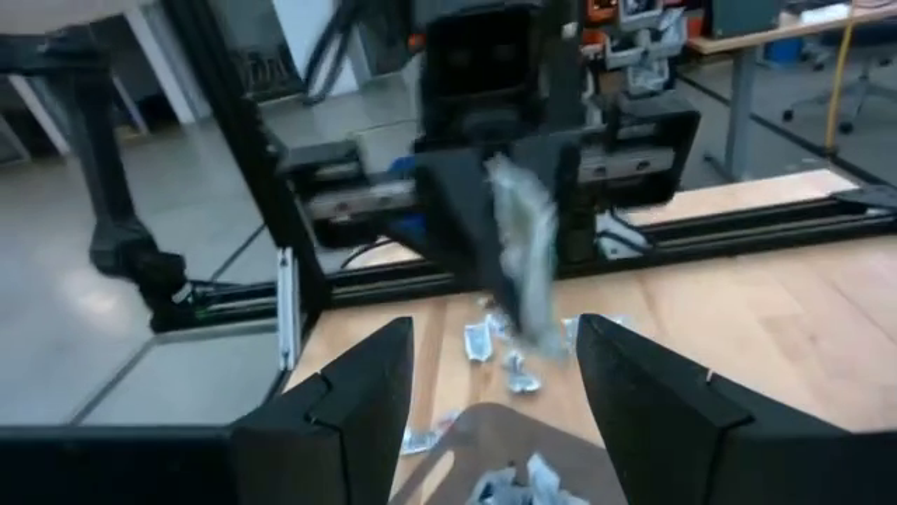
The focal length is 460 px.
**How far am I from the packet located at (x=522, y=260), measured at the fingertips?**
2.5 inches

